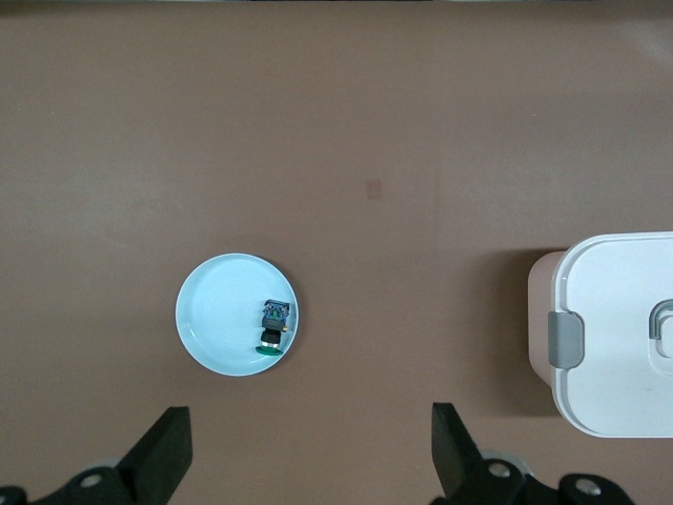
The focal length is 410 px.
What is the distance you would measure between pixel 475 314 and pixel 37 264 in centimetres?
68.1

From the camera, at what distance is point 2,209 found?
2.058 feet

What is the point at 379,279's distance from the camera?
61.8cm

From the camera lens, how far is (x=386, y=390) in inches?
24.51

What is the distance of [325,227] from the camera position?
0.617 metres

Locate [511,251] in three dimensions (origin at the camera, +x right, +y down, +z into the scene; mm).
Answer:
(258, -7, 612)

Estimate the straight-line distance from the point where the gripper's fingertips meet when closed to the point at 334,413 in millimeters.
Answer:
495

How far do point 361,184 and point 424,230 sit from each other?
11.8 cm

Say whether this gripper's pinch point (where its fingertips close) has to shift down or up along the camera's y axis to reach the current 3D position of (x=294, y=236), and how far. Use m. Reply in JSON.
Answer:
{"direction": "up", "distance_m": 0.093}

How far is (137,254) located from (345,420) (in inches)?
16.15

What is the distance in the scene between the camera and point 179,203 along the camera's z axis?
2.037 ft

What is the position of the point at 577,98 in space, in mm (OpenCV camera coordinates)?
(355, -236, 602)

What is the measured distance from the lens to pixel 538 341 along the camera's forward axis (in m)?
0.540

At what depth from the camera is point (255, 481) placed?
24.89 inches

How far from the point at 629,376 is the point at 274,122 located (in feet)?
1.856

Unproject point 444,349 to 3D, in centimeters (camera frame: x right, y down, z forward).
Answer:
(15.8, 14.1, 61.9)

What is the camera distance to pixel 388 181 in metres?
0.613

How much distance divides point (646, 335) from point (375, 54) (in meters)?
0.511

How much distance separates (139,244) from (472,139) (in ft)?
1.744

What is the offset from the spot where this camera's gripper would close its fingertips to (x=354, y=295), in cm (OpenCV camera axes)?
(3.3, -0.4, 45.5)

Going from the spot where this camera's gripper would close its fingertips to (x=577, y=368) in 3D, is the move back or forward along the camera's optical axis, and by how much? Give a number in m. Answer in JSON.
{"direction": "forward", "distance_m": 0.296}

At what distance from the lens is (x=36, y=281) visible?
63.0 centimetres
